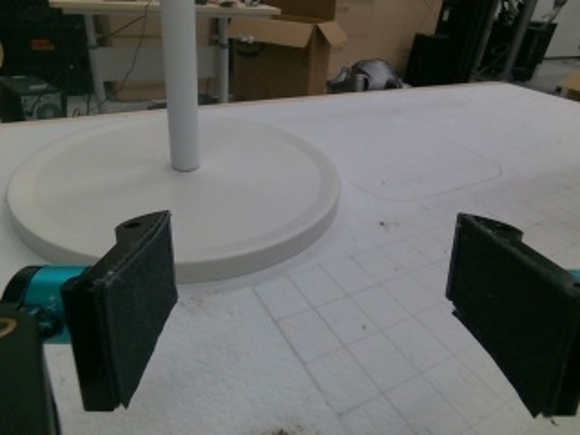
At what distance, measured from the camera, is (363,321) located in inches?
7.07

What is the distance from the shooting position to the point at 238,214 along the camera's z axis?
228mm

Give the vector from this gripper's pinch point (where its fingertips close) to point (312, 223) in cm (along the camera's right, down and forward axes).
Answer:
(0.8, -0.4, 11.0)

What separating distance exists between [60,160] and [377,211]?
22.1 cm

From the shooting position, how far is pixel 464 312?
9.9cm

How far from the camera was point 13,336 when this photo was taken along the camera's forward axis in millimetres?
59

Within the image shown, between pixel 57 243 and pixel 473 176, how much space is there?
11.88 inches

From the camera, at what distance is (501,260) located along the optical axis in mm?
84

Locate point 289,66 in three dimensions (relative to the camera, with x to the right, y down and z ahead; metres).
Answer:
(-0.006, -0.861, 2.239)

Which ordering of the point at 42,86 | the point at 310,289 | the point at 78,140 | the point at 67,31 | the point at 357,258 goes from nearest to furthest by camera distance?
1. the point at 310,289
2. the point at 357,258
3. the point at 78,140
4. the point at 42,86
5. the point at 67,31

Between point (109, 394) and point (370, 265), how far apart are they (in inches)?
6.50

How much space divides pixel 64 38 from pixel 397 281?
2621 mm

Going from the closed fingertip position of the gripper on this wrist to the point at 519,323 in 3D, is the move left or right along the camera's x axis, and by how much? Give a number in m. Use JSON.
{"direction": "right", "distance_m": 0.040}

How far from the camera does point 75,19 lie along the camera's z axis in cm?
217.0

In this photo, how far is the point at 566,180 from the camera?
338 millimetres

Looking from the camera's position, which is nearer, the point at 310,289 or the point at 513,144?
the point at 310,289

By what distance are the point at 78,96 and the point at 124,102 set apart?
0.856 feet

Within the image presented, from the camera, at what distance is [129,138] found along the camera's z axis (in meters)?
0.31

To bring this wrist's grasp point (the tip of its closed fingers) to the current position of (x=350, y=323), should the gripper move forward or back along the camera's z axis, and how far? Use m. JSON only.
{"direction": "forward", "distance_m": 0.064}

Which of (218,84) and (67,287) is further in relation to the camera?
(218,84)

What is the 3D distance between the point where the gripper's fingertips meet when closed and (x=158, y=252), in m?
0.04

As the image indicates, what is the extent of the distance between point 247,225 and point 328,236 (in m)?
0.05

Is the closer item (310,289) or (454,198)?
(310,289)

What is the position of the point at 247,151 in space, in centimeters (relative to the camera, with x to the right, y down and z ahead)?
(-3.3, -5.1, 30.4)

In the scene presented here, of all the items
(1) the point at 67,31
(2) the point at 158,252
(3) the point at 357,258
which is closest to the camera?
(2) the point at 158,252

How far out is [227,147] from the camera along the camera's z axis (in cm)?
30.5

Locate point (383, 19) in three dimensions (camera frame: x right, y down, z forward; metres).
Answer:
(0.672, -1.434, 2.859)
